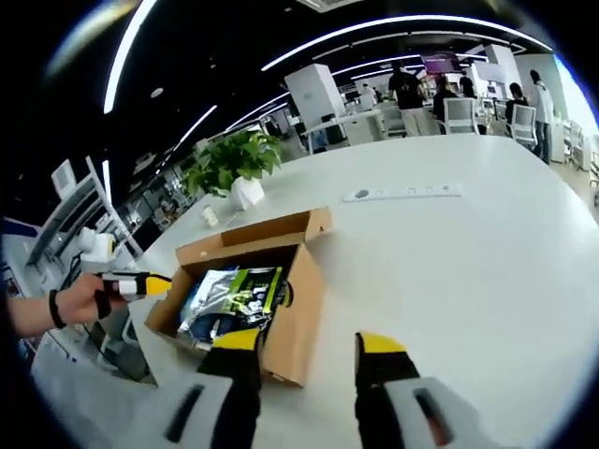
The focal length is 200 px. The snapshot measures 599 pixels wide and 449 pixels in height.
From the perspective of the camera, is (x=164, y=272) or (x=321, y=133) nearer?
(x=164, y=272)

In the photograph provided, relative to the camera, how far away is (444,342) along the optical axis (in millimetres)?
152

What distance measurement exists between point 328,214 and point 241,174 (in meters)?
0.396

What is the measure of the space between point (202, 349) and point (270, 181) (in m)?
0.869

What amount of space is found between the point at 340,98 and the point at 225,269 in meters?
5.969

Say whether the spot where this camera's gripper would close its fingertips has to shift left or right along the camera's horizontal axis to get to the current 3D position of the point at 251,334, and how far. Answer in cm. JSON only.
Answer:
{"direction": "left", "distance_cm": 4.3}

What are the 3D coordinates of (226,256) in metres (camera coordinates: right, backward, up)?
(-0.131, -0.297, -0.027)

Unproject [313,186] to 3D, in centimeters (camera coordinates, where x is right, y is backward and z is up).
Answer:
(1.8, -65.1, 18.2)

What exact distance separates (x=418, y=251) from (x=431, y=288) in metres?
0.073

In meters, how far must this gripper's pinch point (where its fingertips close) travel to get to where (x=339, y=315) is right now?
0.126

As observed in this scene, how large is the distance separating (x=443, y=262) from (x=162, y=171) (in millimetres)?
6821

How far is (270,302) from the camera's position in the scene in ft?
0.701

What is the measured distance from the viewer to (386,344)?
0.084 metres

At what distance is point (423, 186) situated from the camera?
400mm

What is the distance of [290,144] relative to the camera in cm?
507.8

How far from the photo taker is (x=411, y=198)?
0.381 meters

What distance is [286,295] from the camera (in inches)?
7.56

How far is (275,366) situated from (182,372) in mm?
244

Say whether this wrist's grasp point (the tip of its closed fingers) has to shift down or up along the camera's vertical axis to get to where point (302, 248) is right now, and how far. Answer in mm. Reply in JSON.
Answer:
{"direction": "up", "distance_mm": 46}

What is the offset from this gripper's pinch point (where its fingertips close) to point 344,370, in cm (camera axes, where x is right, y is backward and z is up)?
(2.9, -5.1, -8.8)

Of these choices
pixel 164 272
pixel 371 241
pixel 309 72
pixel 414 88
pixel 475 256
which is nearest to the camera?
pixel 475 256

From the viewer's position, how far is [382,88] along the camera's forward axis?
454.8cm

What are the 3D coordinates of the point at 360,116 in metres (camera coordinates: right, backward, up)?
(0.811, -2.517, 1.900)

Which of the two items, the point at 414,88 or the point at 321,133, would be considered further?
the point at 321,133

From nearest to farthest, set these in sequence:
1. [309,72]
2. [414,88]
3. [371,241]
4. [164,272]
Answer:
1. [371,241]
2. [164,272]
3. [414,88]
4. [309,72]

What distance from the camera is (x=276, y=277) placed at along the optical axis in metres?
0.245

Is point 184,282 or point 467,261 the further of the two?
point 184,282
